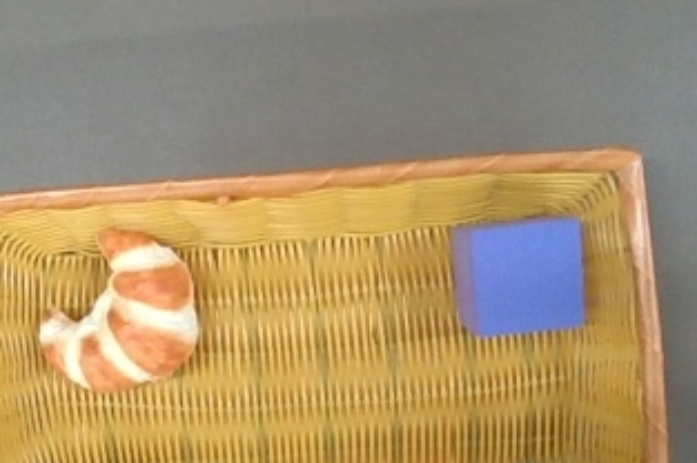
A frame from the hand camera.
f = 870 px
Suppose the croissant moved straight down the image without any sideways drift. Would it end up in the left half of the frame?
Answer:
Yes.
A person facing toward the camera: which side of the purple cube near <517, 272> is the croissant on for them, right or left?
Answer:
Right.
